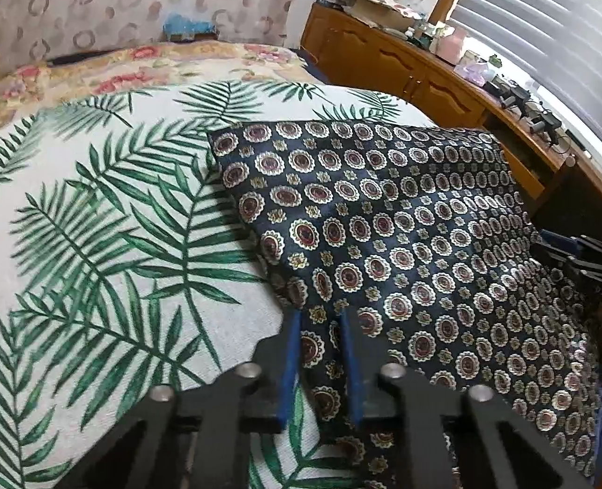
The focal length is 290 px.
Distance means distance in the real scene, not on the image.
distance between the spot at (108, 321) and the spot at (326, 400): 10 cm
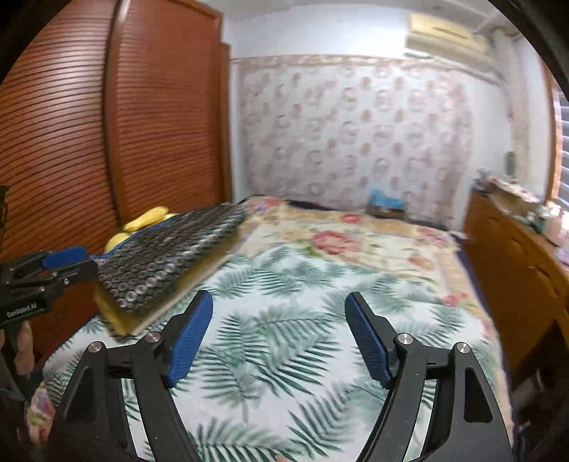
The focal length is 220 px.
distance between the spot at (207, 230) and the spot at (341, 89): 186 cm
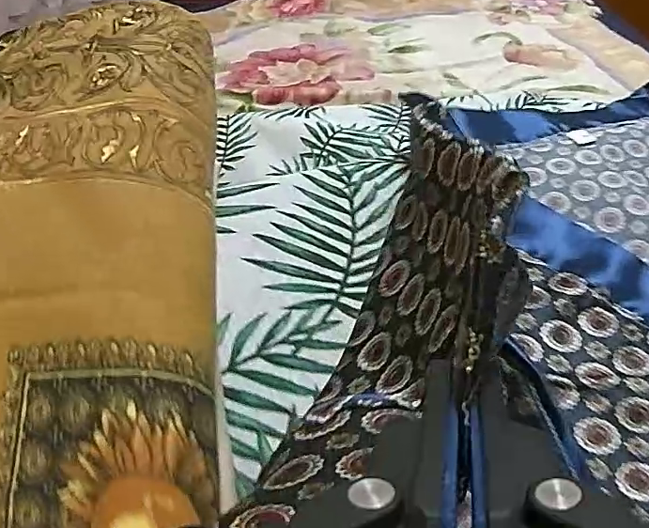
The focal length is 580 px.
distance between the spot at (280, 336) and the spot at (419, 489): 15 cm
